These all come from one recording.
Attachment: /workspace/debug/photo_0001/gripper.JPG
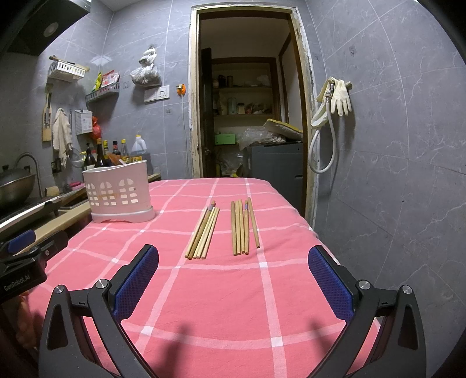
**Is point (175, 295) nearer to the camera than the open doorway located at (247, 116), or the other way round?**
Point (175, 295)

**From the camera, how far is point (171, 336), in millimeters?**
110 mm

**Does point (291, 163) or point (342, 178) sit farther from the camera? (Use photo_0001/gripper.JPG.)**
Point (291, 163)

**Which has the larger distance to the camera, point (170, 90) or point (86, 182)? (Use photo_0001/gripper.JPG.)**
Point (170, 90)

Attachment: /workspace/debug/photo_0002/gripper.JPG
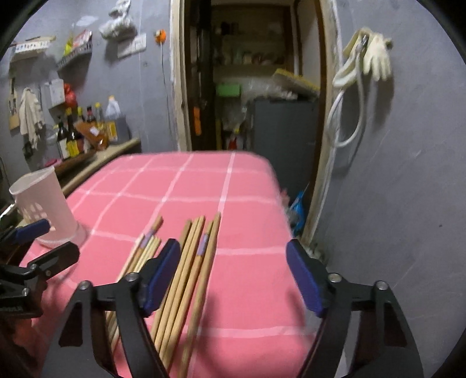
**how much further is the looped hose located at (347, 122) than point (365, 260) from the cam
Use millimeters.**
88 mm

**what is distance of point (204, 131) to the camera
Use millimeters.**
1433 mm

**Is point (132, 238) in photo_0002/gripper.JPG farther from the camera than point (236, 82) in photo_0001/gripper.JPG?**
No

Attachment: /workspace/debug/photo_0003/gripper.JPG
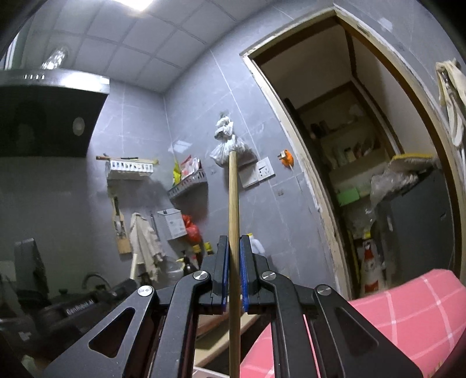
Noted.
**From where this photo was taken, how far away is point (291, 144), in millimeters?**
728 mm

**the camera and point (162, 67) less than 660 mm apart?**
No

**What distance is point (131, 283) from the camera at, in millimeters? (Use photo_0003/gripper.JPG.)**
178 mm

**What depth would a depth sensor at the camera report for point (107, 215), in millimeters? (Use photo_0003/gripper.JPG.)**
718 mm

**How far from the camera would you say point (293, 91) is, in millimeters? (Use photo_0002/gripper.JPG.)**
1041 mm

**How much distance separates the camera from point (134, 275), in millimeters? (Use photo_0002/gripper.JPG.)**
70 mm

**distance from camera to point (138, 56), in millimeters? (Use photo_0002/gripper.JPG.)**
572 mm

